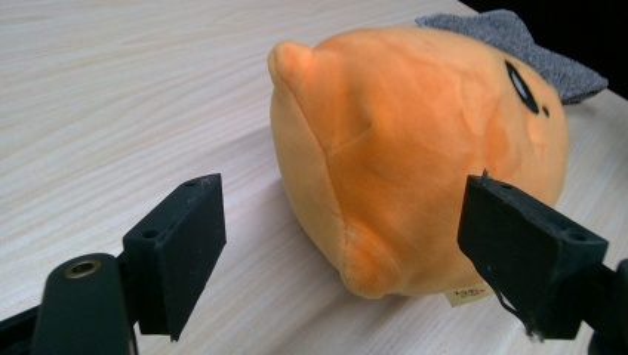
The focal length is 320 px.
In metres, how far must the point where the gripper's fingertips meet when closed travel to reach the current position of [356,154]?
0.017

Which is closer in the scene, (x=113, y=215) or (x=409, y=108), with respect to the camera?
(x=409, y=108)

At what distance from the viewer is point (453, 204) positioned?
0.325ft

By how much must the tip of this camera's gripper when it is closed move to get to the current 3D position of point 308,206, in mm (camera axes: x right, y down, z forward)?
(-12, 4, 20)

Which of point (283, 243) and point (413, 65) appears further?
point (283, 243)

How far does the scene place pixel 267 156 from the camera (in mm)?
212

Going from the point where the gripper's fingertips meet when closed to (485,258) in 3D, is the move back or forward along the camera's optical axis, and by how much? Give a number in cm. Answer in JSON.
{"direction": "back", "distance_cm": 2.9}

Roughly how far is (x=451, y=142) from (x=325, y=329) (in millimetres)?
104

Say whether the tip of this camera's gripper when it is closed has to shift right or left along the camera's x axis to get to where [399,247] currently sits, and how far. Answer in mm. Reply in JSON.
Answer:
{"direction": "right", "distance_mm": 21}

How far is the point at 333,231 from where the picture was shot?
0.124 meters

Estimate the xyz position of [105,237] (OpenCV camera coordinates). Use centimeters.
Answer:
(-10.5, 3.0, 16.1)

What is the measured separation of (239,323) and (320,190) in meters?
0.077

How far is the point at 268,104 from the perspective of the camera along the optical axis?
9.55 inches

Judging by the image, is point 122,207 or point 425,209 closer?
point 425,209

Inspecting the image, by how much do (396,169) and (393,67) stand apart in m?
0.037

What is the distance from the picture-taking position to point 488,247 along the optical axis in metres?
0.083

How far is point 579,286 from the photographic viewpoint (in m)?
0.064

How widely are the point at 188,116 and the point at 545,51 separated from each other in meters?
0.366

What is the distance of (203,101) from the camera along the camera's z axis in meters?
0.231

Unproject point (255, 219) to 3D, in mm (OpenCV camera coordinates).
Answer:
(-33, 24, 182)

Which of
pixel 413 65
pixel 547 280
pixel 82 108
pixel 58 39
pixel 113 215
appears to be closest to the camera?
pixel 547 280

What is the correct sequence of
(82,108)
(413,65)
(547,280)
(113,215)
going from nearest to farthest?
(547,280) < (413,65) < (113,215) < (82,108)

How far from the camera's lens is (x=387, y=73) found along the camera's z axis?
11.6 centimetres

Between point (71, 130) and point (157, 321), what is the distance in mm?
182

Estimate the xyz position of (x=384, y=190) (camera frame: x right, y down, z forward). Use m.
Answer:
(0.025, 0.004, 0.116)

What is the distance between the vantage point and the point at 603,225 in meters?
0.231

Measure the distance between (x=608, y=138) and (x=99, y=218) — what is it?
1.367 ft
